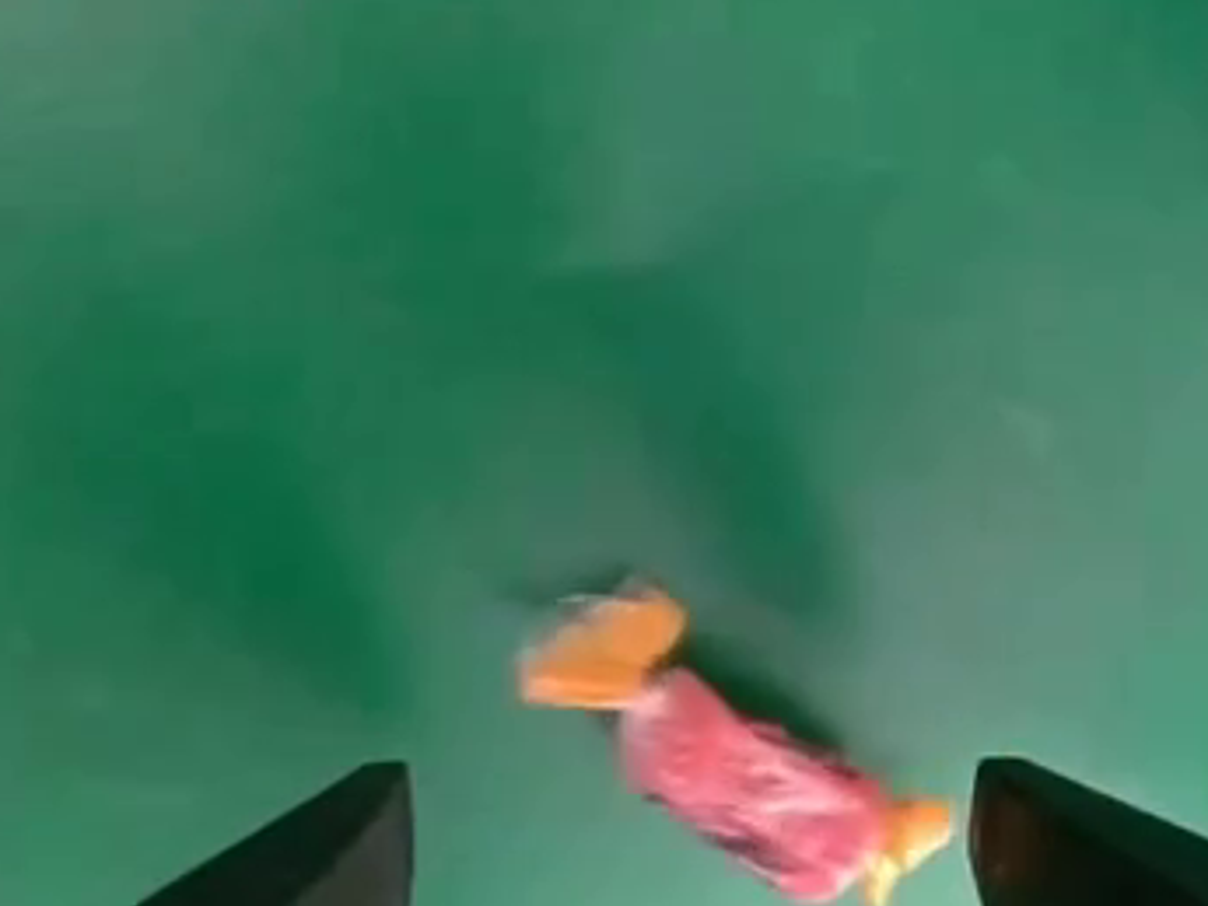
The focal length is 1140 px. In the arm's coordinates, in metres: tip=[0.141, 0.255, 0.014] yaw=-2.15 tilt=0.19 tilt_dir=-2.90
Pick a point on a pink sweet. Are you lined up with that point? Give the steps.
Pink sweet: at (758, 785)
Spot straight below the gripper: (690, 734)
Offset right in the image ≈ 0.007 m
Offset up in the image ≈ -0.006 m
Image right, in the arm's axes = (cos(yaw), sin(yaw)) = (cos(-2.15), sin(-2.15)) = (-0.547, -0.837)
Image up, in the arm's axes = (-sin(yaw), cos(yaw)) = (0.837, -0.547)
Move = offset right × image right + offset up × image up = 0.007 × (-0.547, -0.837) + (-0.006) × (0.837, -0.547) = (-0.009, -0.003) m
Target = tip + move = (0.141, 0.255) + (-0.009, -0.003) = (0.132, 0.252) m
Length of the move = √((-0.009)² + (-0.003)²) = 0.009 m
Lined up (within 0.02 m)? 0.009 < 0.02, so yes
